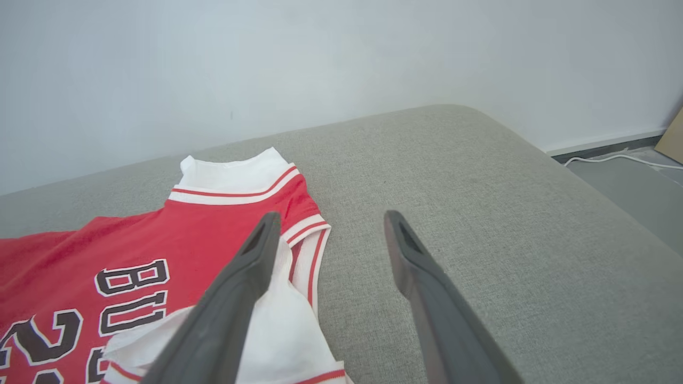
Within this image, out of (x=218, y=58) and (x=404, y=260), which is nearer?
(x=404, y=260)

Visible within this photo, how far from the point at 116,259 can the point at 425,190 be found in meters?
0.308

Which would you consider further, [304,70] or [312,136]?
[304,70]

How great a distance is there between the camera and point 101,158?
0.571m

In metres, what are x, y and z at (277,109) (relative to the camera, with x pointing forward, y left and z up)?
(0.562, 0.135, 0.175)

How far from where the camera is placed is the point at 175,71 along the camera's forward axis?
491mm

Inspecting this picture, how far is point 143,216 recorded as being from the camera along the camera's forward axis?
0.911 ft

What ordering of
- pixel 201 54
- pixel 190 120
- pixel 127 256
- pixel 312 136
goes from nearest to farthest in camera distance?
pixel 127 256, pixel 312 136, pixel 201 54, pixel 190 120

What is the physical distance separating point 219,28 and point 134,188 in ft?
1.025

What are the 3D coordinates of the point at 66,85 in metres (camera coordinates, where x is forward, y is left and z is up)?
(0.474, 0.521, 0.201)

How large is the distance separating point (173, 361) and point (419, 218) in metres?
0.226

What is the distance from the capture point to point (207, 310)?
0.067 meters

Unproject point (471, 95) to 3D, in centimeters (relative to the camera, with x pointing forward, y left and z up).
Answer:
(60.2, -30.4, 22.0)

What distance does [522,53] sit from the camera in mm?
554

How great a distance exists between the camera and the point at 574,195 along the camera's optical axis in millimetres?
259

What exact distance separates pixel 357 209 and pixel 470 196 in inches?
4.64

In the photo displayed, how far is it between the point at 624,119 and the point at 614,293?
2.767 ft

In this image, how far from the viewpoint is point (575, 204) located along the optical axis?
9.86 inches

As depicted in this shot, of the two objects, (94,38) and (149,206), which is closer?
(149,206)

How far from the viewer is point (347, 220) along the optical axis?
258mm

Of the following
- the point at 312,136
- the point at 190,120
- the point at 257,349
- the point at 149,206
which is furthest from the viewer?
the point at 190,120

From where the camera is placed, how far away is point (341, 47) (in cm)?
50.4

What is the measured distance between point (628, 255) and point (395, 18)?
48.7 cm
